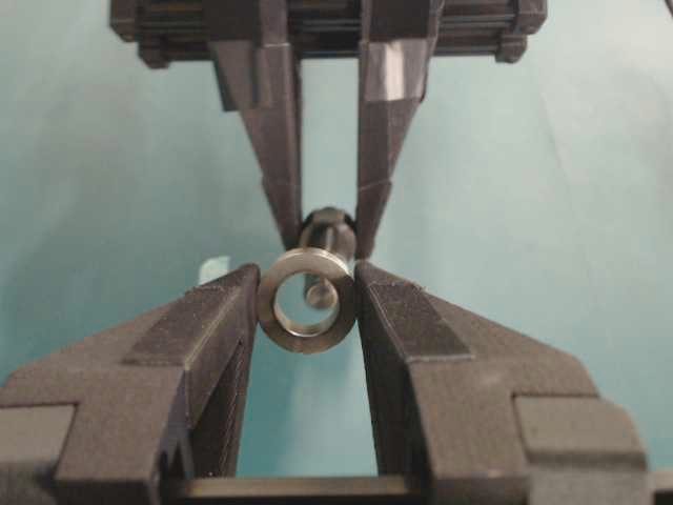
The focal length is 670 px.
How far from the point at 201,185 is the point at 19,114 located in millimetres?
98

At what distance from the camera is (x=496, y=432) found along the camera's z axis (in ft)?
0.234

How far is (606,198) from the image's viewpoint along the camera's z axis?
360mm

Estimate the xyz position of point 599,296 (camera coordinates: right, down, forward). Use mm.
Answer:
(133, 23, 322)

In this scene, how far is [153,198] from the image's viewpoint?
1.034 feet

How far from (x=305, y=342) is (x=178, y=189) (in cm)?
17.6

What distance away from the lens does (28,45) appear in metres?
0.357

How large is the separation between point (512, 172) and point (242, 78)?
0.649 ft

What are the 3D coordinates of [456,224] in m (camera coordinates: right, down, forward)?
(0.066, -0.012, 0.333)

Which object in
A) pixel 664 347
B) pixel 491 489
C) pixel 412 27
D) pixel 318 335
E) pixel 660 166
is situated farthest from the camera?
pixel 660 166

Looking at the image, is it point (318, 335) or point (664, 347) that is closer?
point (318, 335)

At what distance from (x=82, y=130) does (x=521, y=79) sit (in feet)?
0.835

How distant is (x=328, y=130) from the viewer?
14.02 inches

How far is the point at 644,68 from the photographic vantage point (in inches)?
17.13

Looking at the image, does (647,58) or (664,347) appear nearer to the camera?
(664,347)

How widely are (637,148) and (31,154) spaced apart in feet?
1.081

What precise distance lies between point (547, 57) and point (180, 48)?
27.0 centimetres

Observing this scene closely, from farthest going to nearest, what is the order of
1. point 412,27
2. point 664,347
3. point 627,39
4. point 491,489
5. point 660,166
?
point 627,39 > point 660,166 > point 664,347 > point 412,27 > point 491,489

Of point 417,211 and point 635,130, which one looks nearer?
point 417,211

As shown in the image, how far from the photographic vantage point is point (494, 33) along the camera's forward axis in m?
0.240

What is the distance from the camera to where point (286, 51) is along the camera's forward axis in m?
0.207

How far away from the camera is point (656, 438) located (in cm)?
28.4

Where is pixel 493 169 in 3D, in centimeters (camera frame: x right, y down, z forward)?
(9.1, -4.2, 35.8)
